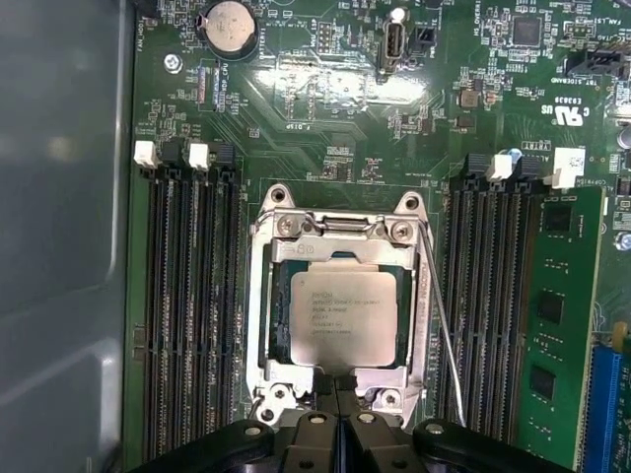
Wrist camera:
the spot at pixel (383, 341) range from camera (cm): 15.9
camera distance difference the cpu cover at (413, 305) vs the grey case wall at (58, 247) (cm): 3.8
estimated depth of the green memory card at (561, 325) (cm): 14.3
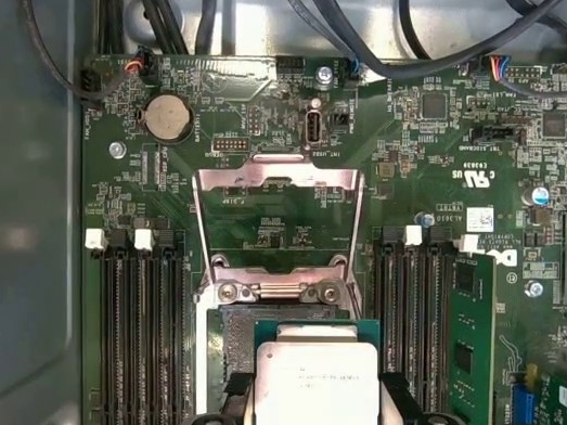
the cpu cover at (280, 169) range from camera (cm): 19.8
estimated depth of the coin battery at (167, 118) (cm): 19.3
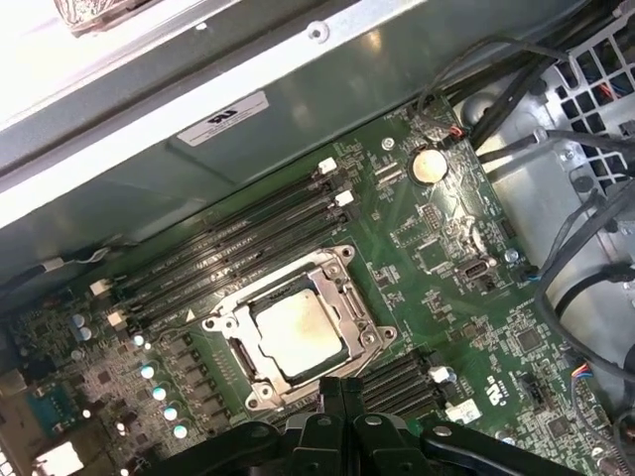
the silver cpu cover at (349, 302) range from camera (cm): 23.2
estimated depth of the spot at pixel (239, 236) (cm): 23.6
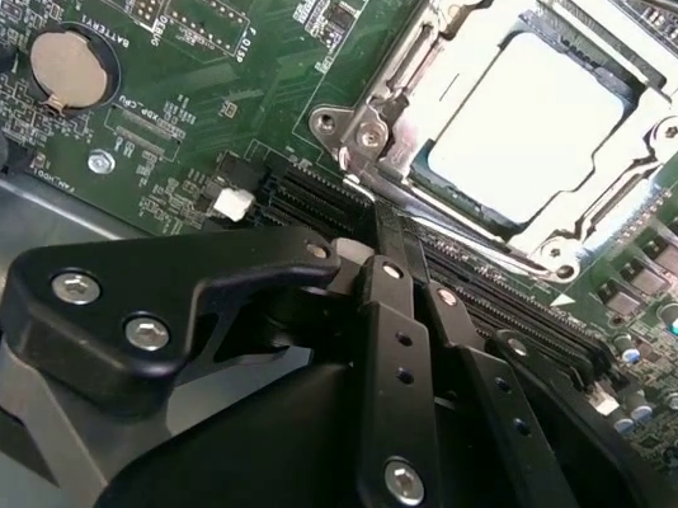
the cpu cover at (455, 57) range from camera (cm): 12.8
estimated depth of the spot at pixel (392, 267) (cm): 12.1
